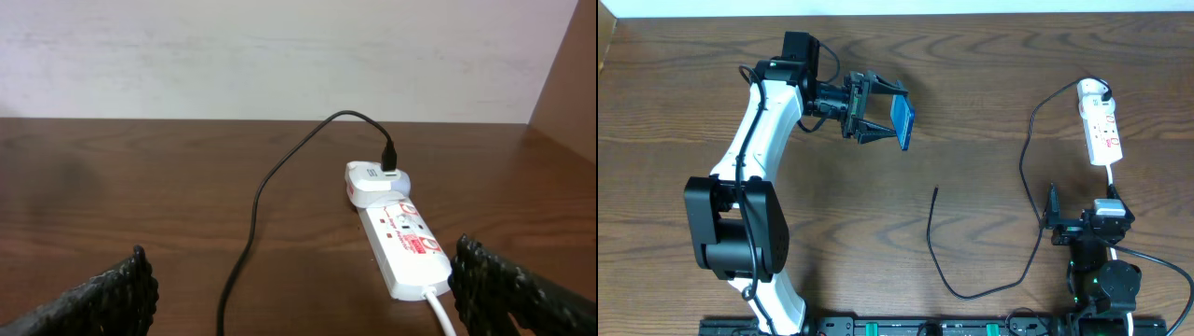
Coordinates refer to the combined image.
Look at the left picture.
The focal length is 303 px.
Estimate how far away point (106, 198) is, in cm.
38.4
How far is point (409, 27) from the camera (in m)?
0.54
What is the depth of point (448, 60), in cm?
57.6
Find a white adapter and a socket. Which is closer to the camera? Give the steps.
White adapter: pixel (374, 180), depth ≈ 33.9 cm
Socket: pixel (404, 244), depth ≈ 29.6 cm
Comparison: 29.6 < 33.9
Closer to the camera: socket
